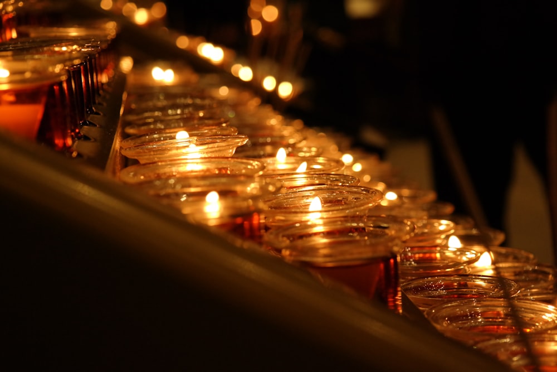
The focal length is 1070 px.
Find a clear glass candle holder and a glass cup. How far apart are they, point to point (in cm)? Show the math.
Clear glass candle holder: pixel (336, 230), depth ~ 46.8 cm
Glass cup: pixel (189, 170), depth ~ 48.5 cm
Offset across the image ~ 7.1 cm
Depth offset = 48.5 - 46.8 = 1.7 cm
Straight-line distance = sqrt(offset across the image**2 + depth offset**2) = sqrt(7.1**2 + 1.7**2) = 7.3 cm
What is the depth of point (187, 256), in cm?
35.6
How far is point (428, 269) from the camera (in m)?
0.532
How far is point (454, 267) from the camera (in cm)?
52.5
